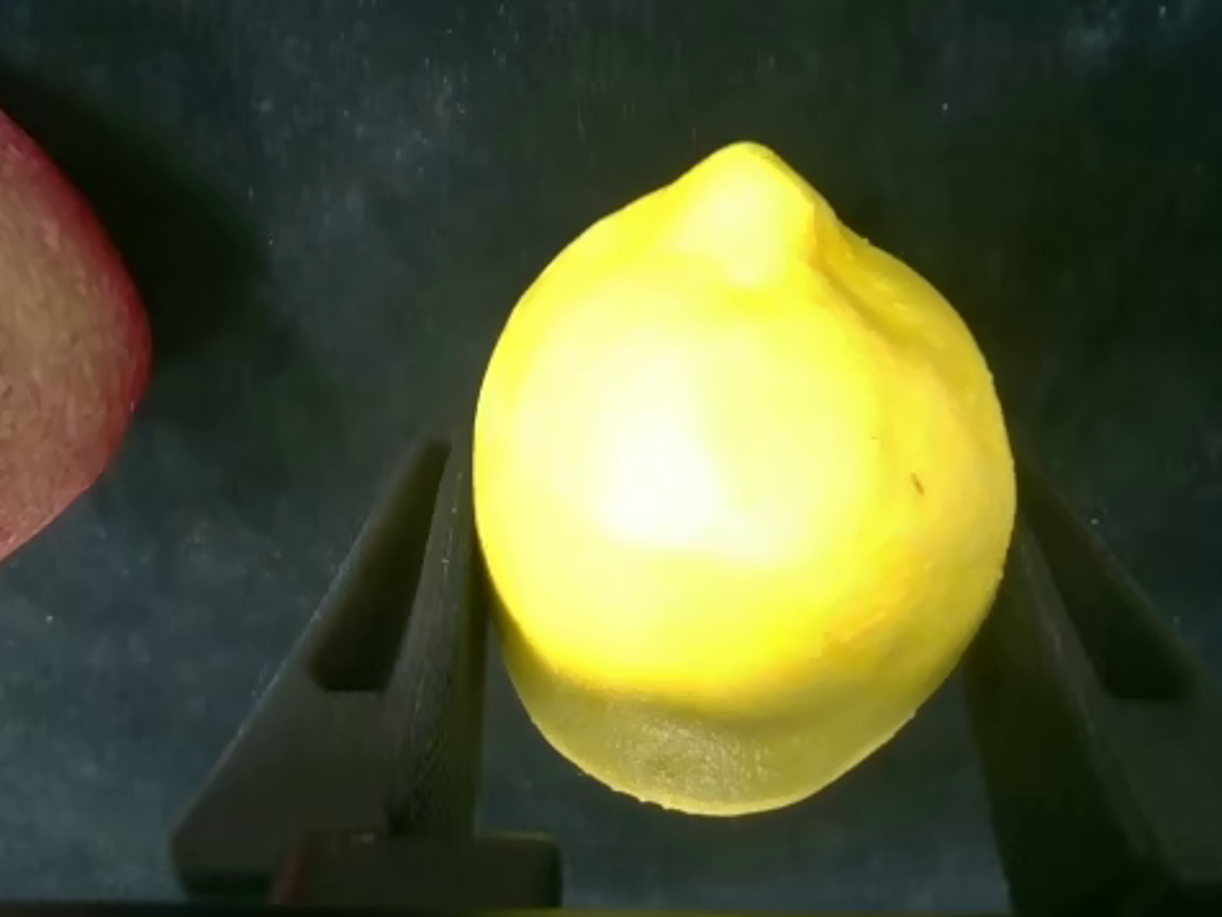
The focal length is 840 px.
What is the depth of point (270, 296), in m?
0.12
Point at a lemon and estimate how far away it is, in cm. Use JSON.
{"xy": [745, 484], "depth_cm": 7.7}
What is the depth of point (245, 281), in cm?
11.5
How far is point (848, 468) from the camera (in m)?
0.08
